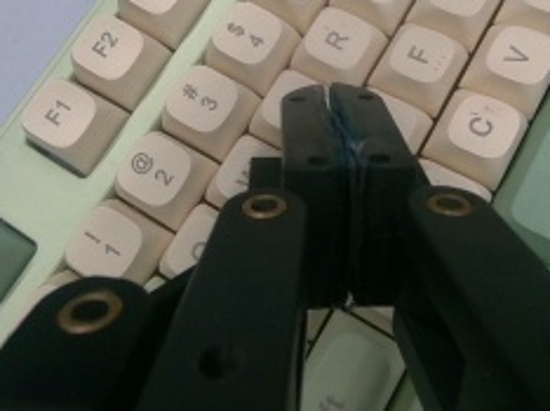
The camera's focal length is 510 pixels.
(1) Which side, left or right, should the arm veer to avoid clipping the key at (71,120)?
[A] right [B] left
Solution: [A]
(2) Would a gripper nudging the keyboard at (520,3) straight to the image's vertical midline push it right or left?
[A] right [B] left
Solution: [B]
